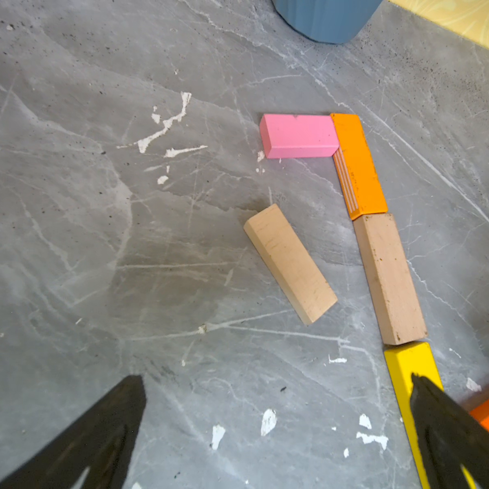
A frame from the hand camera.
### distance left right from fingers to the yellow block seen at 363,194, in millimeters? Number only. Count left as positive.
-72

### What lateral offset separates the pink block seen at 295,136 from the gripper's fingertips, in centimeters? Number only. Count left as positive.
-1.8

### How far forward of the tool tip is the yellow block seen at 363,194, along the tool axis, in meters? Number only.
0.143

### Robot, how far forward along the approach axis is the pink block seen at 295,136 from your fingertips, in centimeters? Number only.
15.8

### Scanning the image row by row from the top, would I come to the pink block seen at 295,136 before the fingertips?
yes

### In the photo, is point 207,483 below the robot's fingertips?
yes

